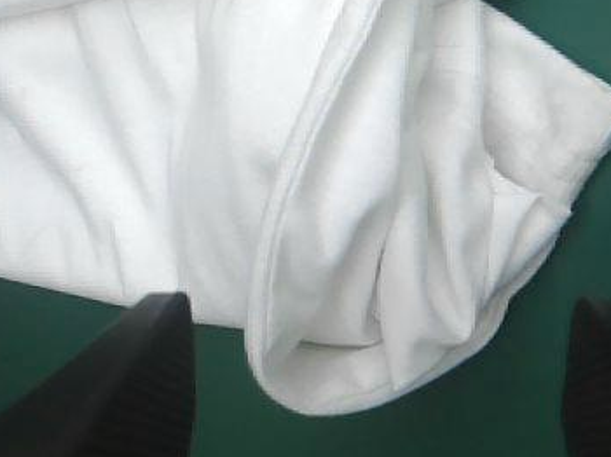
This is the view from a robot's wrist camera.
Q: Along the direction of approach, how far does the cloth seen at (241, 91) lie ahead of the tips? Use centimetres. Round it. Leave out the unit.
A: 10
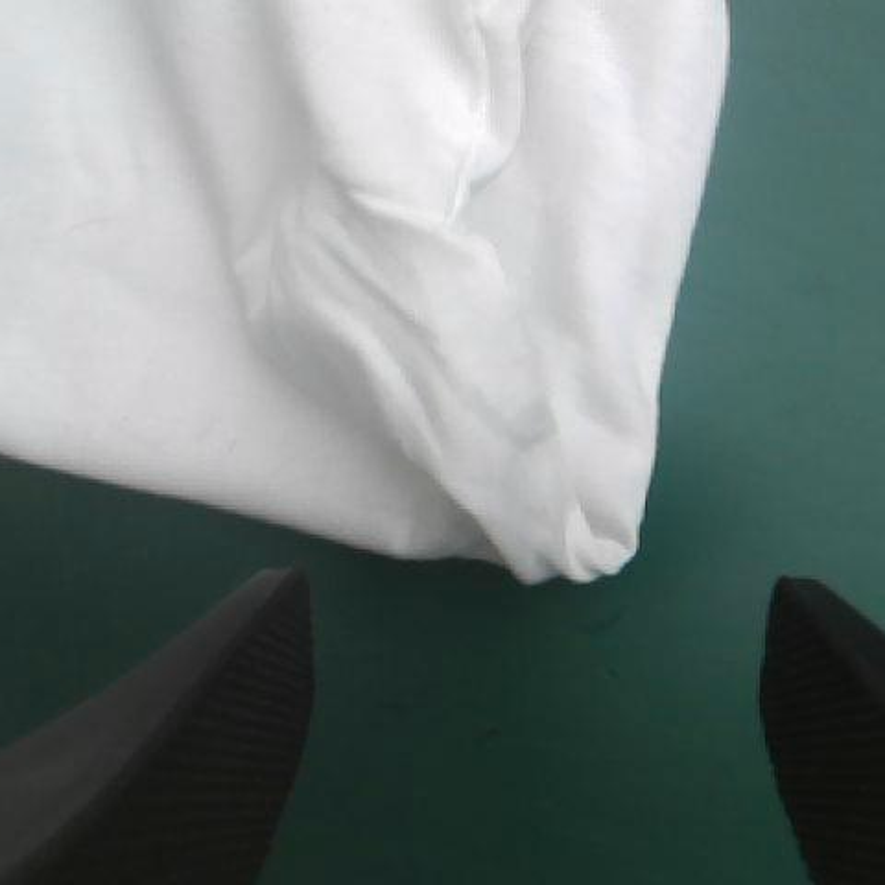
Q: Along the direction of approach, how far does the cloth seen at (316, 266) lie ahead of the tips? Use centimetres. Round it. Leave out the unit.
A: 6
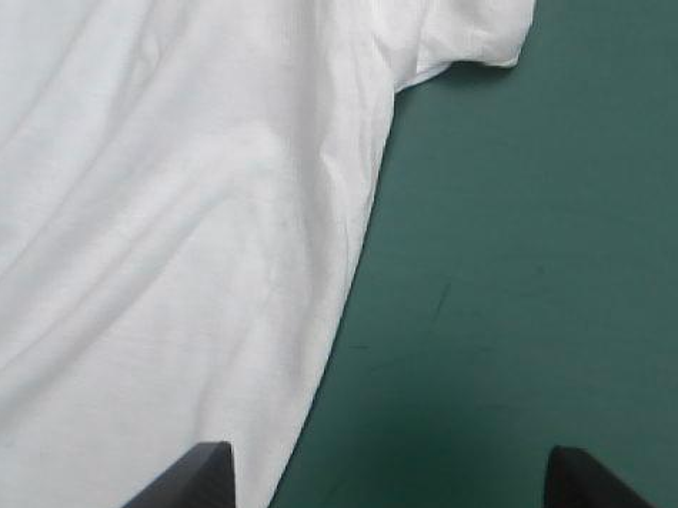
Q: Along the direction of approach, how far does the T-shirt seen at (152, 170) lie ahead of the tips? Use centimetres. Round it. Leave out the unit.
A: 16
